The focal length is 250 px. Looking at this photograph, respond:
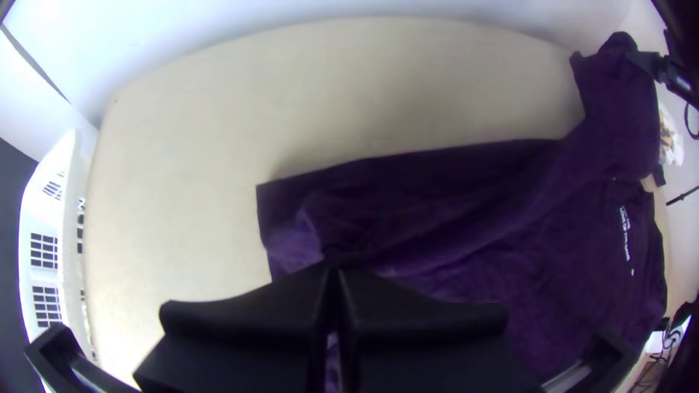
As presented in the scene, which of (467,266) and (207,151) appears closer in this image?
(467,266)

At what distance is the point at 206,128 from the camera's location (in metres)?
0.218

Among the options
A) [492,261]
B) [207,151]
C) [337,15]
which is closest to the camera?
[492,261]

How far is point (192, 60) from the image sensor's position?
0.826 feet

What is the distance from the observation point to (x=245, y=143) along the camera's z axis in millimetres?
210

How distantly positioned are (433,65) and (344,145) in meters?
0.149

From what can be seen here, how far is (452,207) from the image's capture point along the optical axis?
0.578ft

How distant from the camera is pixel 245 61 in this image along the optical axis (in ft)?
0.795

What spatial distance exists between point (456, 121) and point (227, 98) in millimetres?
228

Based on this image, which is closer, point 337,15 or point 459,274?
point 459,274

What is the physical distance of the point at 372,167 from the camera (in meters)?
0.189

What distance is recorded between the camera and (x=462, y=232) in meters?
0.173

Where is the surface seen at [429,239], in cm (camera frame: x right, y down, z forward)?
(7.1, 2.8, 17.2)

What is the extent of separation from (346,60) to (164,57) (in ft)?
1.047

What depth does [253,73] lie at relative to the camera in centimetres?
23.5

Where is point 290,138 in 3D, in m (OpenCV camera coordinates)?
(-0.035, -0.054, 0.210)

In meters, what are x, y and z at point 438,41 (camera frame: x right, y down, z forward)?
(0.133, -0.200, 0.246)

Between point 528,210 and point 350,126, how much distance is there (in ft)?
0.585

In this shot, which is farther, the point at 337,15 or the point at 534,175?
the point at 337,15

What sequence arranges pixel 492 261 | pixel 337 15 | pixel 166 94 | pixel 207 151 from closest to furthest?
pixel 492 261
pixel 207 151
pixel 166 94
pixel 337 15

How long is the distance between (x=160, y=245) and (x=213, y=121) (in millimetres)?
129

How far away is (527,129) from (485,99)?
61mm

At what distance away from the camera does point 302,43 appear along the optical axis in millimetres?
247
